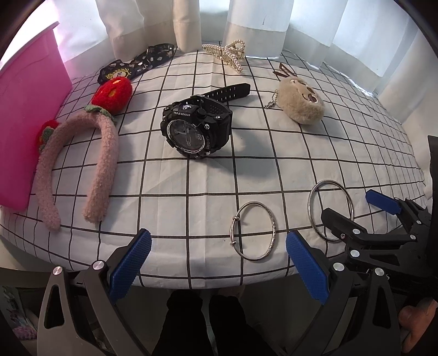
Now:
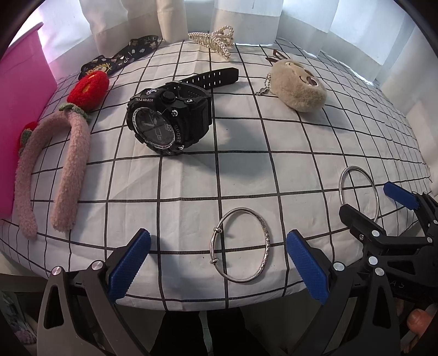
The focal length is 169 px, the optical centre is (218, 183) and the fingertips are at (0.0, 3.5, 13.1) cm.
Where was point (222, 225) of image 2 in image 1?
[239, 215]
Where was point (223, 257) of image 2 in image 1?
[239, 240]
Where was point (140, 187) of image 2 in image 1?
[171, 184]
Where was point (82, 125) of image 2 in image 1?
[112, 127]
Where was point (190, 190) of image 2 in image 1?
[214, 187]
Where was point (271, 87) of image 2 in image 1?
[278, 102]
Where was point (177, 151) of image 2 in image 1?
[203, 155]
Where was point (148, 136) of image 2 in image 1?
[179, 142]
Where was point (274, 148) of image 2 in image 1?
[279, 155]
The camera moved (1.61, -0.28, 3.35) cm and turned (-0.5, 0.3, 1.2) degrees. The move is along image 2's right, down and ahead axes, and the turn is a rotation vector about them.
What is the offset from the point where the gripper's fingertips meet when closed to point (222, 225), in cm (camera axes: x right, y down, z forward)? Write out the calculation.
Same point in image 1: (239, 215)
Lens distortion: small
With the camera's turn undone = (239, 215) rotated by (0.5, -0.3, -1.2) degrees = (239, 213)
Disparity in x = 239 - 222 = 17 px
Pixels from centre = 239 - 218 = 21 px
Depth = (focal length · move right - pixels from centre · move ahead) / disparity = (169 · 1.61 - 21 · 3.35) / 17 = (272.09 - 70.35) / 17 = 201.74 / 17 = 11.9 cm
Right of the camera = (x - centre x) · depth / focal length = (222 - 218) · 11.9 / 169 = 0.3 cm
Down from the camera = (y - centre y) · depth / focal length = (225 - 183) · 11.9 / 169 = 3.0 cm
Offset = (right, down, depth) - fingertips = (0.3, 3.0, 11.9) - (0.0, 3.5, 13.1) = (0.3, -0.5, -1.2) cm
Between the fingers? yes
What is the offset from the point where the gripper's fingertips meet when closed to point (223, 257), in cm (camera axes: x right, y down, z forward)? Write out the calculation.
Same point in image 1: (239, 240)
Lens distortion: too large to triangulate
Depth by eye ≈ 11.1 cm
Right of the camera ≈ 0.3 cm
Down from the camera ≈ 5.2 cm
Offset = (right, down, depth) - fingertips = (0.3, 5.2, 11.1) - (0.0, 3.5, 13.1) = (0.3, 1.7, -2.0) cm
Between the fingers? maybe
